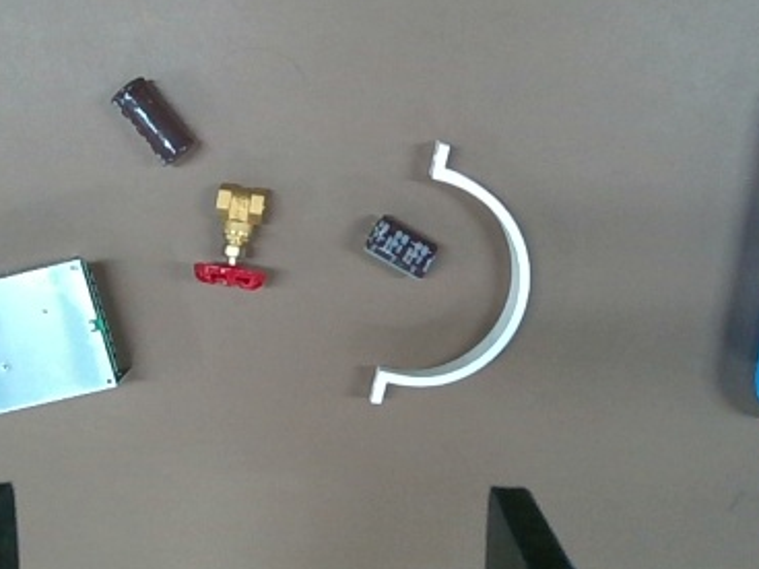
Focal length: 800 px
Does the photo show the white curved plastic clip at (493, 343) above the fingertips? Yes.
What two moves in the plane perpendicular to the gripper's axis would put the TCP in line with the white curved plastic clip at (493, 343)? In gripper coordinates, pointing the fingers straight at the white curved plastic clip at (493, 343) calls for a shift of 5.9 inches right and 2.3 inches down.
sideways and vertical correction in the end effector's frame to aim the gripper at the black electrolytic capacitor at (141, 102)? Aligning the claw with the black electrolytic capacitor at (141, 102) in the end effector's frame takes 4.1 inches left and 4.6 inches up.
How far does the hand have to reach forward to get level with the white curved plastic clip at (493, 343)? That'd be 16.4 inches.
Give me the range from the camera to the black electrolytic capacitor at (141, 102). 22.4 inches, roughly.
